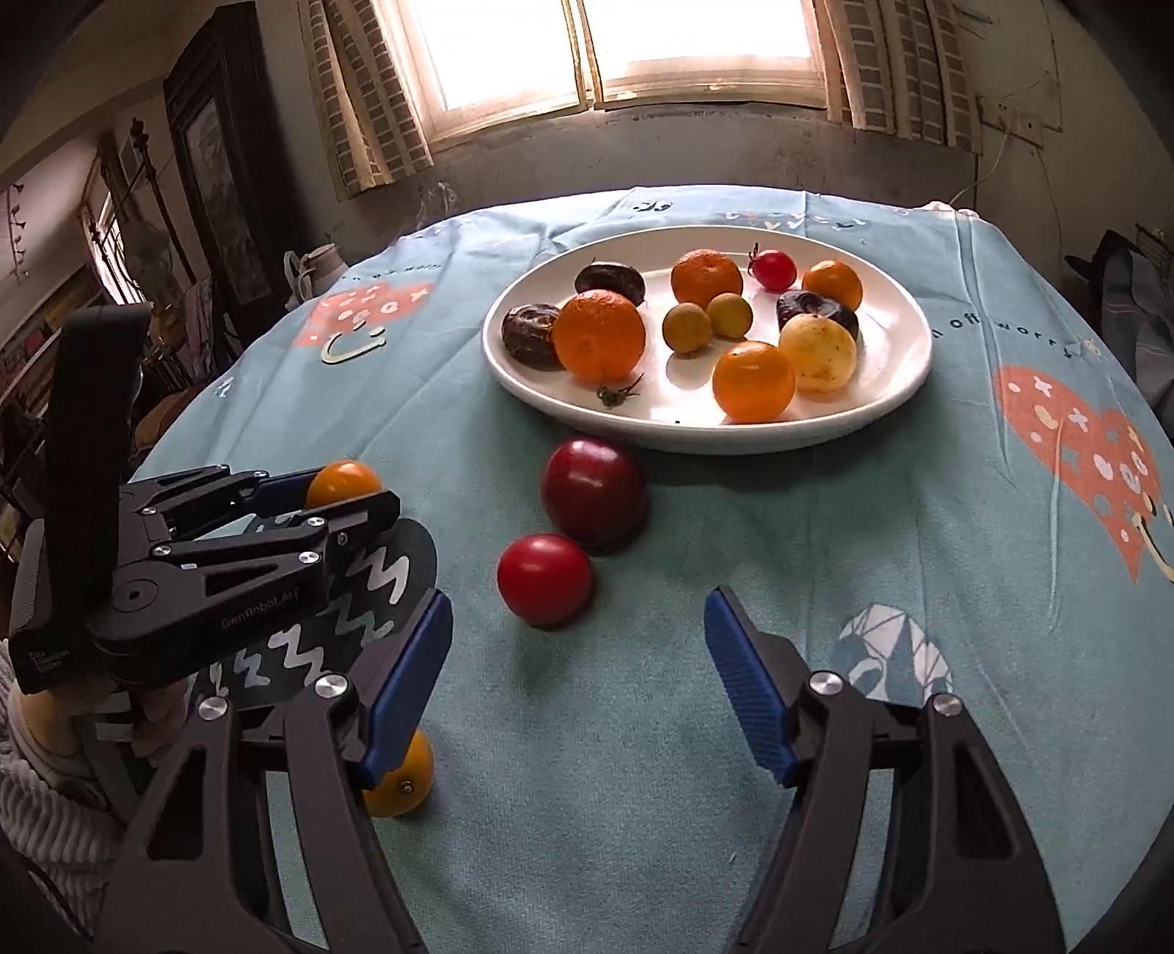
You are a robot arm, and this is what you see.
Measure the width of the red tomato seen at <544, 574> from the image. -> 3.0 centimetres
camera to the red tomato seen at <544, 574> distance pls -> 14.1 centimetres
